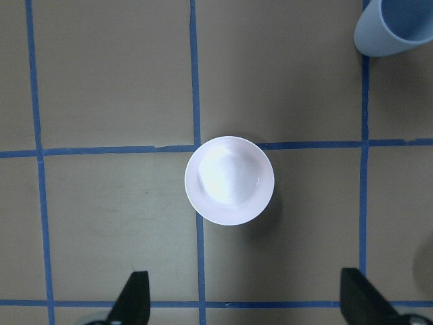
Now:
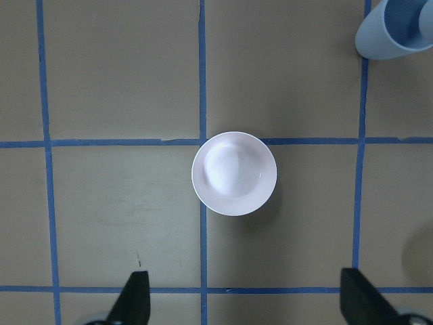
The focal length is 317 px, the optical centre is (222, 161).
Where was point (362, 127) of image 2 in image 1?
[365, 129]
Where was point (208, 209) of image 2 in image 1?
[203, 218]
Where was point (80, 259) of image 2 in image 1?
[74, 272]
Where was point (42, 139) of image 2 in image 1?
[34, 148]
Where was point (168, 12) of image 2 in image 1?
[159, 15]
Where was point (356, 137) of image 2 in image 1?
[359, 139]
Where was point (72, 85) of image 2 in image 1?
[63, 93]
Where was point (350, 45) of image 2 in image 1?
[349, 42]
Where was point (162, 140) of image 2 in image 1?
[156, 147]
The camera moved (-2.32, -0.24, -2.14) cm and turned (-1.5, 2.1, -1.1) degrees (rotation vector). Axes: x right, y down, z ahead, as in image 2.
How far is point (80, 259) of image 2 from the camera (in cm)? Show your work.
In image 1: (74, 272)
Lens distortion: small
Corrected for the turn = (74, 272) rotated by (1.5, -2.1, 1.1) degrees = (59, 262)
Disparity in x = 59 - 80 = -21 px
Pixels from centre = 59 - 222 = -163 px
Depth = (focal length * move right - pixels from centre * move ahead) / disparity = (317 * (-2.32) - (-163) * (-2.14)) / (-21) = (-735.44 - 348.82) / (-21) = -1084.26 / (-21) = 51.6 cm
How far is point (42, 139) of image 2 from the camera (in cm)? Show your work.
In image 1: (34, 148)
Lens distortion: small
Corrected for the turn = (34, 148) rotated by (1.5, -2.1, 1.1) degrees = (18, 135)
Disparity in x = 18 - 42 = -24 px
Pixels from centre = 18 - 222 = -204 px
Depth = (focal length * move right - pixels from centre * move ahead) / disparity = (317 * (-2.32) - (-204) * (-2.14)) / (-24) = (-735.44 - 436.56) / (-24) = -1172 / (-24) = 48.8 cm
